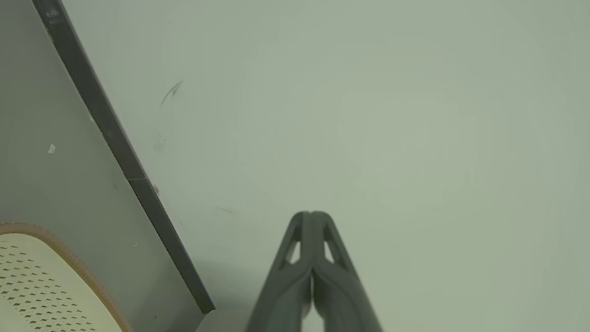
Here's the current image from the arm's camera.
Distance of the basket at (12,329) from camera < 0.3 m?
No.
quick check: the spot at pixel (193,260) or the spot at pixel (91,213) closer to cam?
The spot at pixel (91,213).
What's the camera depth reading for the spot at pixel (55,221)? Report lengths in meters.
0.503 m.
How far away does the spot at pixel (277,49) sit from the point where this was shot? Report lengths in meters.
0.494 m.
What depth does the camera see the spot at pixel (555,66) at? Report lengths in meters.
0.430 m.
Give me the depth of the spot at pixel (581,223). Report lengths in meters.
0.540 m.
